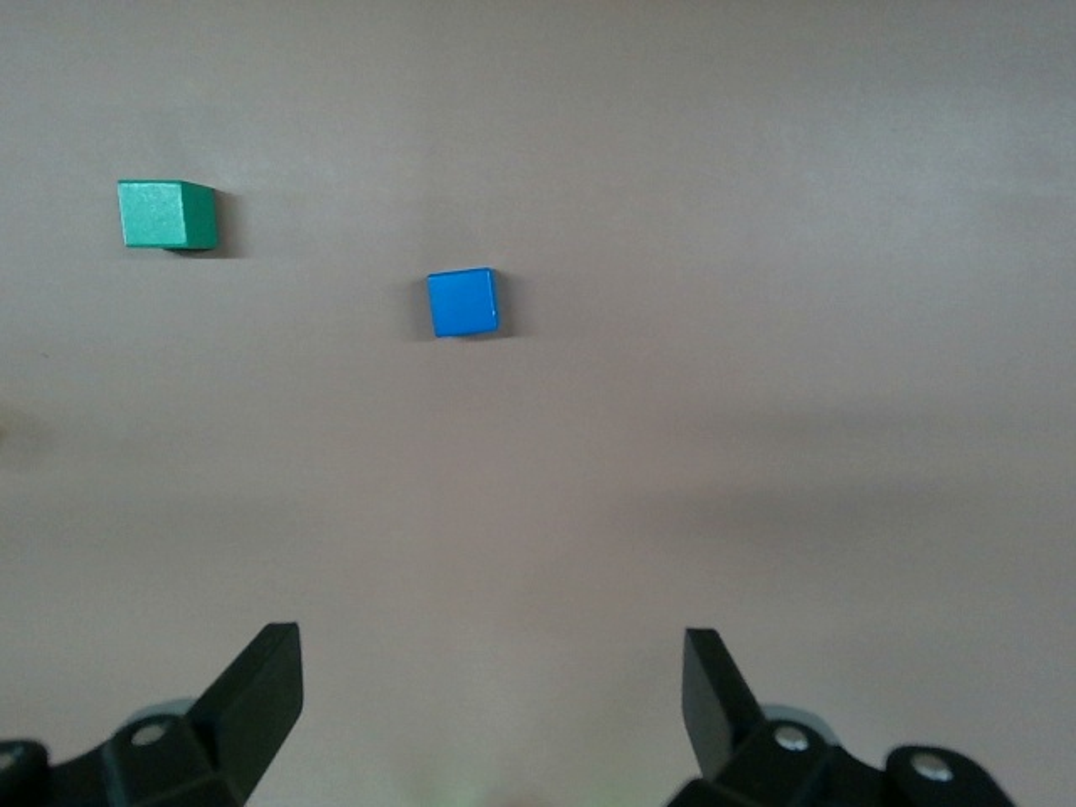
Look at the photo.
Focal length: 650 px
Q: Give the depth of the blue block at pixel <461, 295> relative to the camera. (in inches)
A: 20.1
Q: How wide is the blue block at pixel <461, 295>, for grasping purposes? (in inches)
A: 2.0
